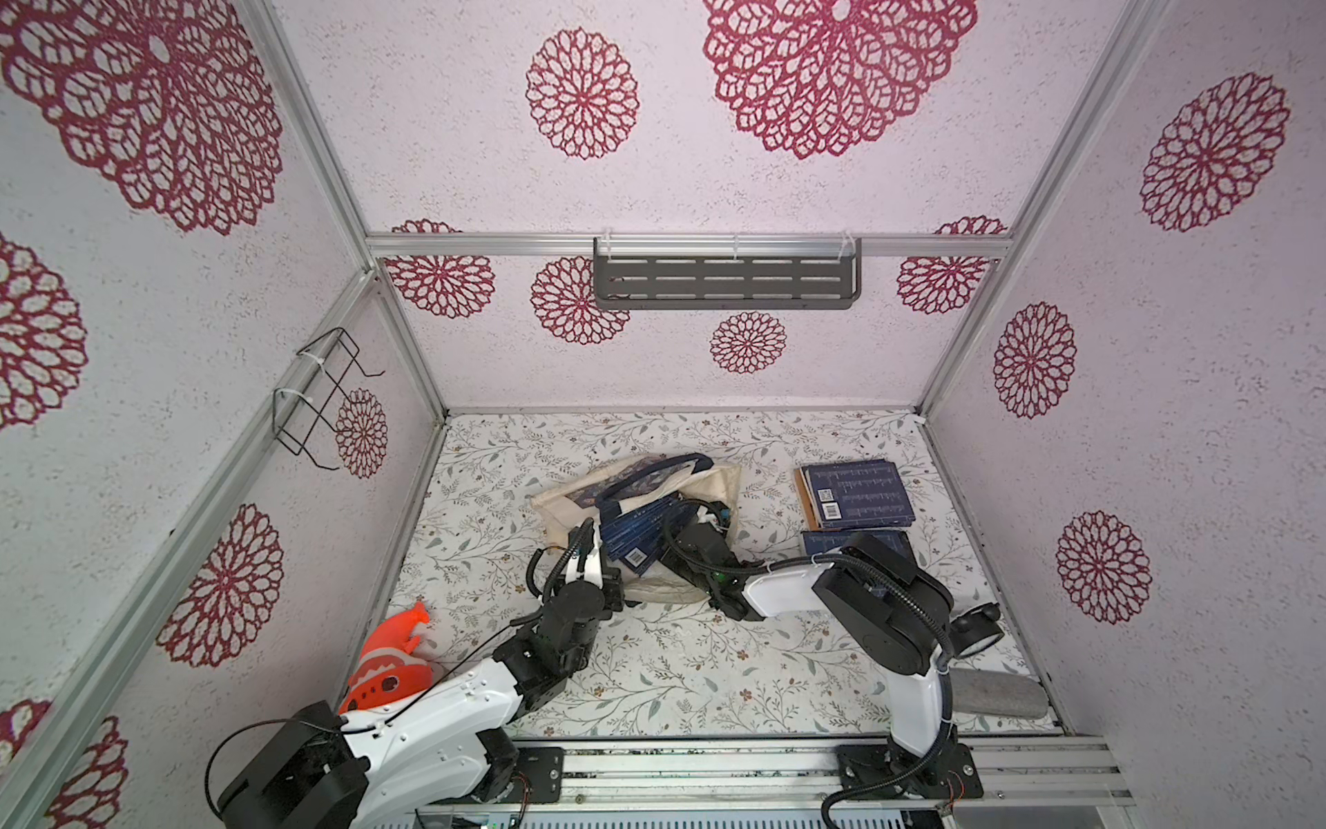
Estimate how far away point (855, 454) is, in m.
1.16
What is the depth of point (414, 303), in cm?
105.2
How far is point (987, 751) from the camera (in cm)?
78.9
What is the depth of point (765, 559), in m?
0.99
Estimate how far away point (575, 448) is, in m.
1.16
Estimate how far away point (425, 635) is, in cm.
89.6
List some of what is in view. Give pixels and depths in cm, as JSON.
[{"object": "blue grid cover book", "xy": [871, 493], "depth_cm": 101.4}, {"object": "aluminium front rail", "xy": [704, 777], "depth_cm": 77.0}, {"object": "red plastic object", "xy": [389, 672], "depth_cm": 76.6}]
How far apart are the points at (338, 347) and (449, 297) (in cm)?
26.4
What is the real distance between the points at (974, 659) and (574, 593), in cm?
69.9
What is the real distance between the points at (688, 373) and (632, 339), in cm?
16.2
